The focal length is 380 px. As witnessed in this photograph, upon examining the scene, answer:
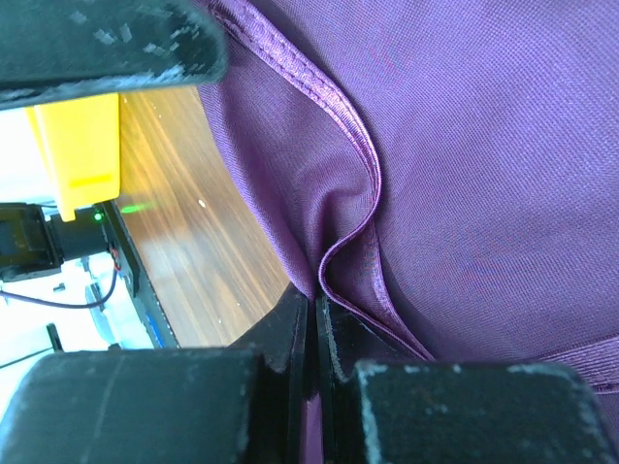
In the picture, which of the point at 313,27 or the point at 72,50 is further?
the point at 313,27

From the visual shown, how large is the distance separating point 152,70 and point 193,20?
15 mm

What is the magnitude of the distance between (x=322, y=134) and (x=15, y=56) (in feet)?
0.245

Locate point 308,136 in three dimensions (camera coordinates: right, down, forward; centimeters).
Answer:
(0.0, -2.9, 11.8)

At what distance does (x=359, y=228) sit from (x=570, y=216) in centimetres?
5.3

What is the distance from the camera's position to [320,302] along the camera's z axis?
117mm

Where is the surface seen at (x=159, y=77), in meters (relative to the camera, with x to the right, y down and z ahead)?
(-0.036, -0.037, 0.091)

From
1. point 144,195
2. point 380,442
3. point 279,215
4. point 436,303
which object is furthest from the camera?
point 144,195

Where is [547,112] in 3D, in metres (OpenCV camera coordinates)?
(0.045, -0.023, 0.072)

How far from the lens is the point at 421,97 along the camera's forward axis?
91mm

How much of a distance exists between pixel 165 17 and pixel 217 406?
0.289 ft

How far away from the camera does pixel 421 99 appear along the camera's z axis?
91 mm

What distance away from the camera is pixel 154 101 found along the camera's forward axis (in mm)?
265

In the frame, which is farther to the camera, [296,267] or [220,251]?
[220,251]

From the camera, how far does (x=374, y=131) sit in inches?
4.14

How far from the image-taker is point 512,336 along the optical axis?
0.296 ft

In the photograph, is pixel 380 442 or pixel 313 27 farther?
pixel 313 27

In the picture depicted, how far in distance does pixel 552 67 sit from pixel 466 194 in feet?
0.102

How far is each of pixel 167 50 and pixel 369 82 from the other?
1.99 inches

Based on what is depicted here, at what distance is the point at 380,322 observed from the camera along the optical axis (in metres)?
0.120

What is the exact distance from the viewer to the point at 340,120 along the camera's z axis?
0.110 metres

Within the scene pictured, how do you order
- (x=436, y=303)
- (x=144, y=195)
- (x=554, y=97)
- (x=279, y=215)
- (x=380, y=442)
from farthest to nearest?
1. (x=144, y=195)
2. (x=279, y=215)
3. (x=436, y=303)
4. (x=554, y=97)
5. (x=380, y=442)

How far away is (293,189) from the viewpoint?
4.94 inches
